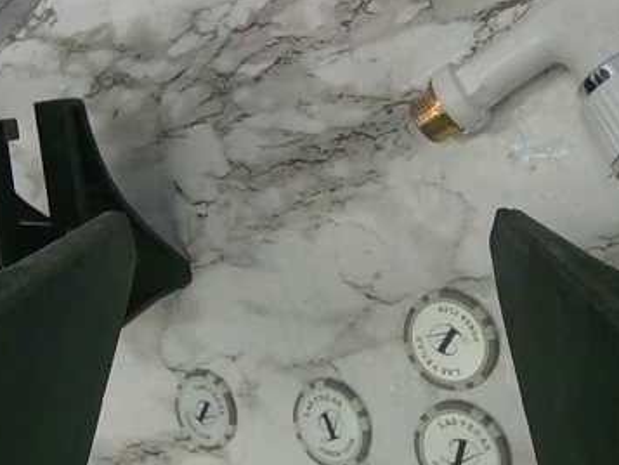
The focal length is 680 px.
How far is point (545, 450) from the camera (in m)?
0.115
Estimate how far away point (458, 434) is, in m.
0.272
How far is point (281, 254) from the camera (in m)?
0.322
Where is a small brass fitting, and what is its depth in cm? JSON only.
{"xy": [436, 125], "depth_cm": 25.7}
